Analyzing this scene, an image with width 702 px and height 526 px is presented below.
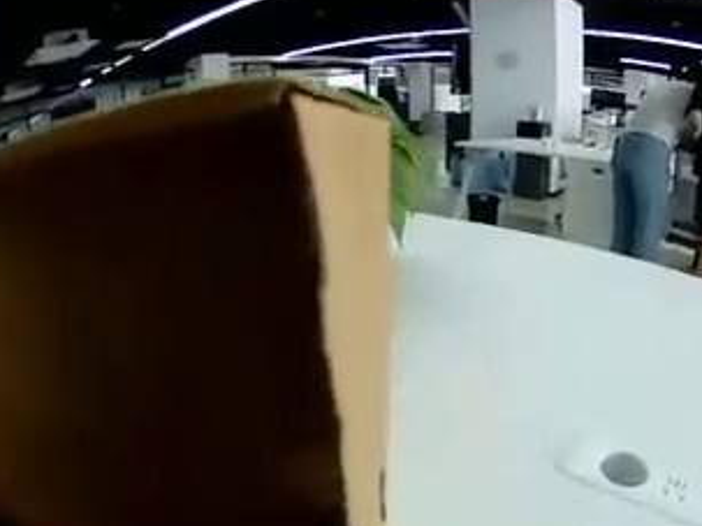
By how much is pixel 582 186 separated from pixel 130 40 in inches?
220.11

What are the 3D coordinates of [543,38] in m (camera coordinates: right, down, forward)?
(2.029, -2.603, 4.725)

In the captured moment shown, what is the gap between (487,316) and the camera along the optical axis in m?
0.576

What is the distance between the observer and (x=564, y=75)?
4839 mm

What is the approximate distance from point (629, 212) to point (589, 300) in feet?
6.877

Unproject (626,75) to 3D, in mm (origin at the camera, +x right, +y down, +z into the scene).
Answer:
(3431, -2639, 5292)

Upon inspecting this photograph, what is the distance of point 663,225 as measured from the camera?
228.5 cm

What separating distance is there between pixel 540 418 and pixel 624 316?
0.278 metres

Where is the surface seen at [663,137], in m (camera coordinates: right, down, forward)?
(1.565, -0.738, 2.096)

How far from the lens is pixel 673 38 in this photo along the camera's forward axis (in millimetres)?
4747

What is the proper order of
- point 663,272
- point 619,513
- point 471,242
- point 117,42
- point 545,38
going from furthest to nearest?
point 117,42, point 545,38, point 471,242, point 663,272, point 619,513

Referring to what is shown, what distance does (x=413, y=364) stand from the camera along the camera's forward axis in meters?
0.475

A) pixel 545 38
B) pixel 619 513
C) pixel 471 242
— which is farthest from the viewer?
pixel 545 38

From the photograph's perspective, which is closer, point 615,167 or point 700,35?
point 615,167

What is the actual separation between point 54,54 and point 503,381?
6481 mm

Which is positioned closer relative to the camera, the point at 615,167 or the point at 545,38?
the point at 615,167

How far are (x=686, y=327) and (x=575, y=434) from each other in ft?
1.052

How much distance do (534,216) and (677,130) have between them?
6.992ft

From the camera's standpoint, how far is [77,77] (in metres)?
5.309

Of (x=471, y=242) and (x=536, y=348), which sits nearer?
(x=536, y=348)

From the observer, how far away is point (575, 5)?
4826mm

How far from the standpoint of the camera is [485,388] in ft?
1.396

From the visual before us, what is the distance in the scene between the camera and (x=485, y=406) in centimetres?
39.8
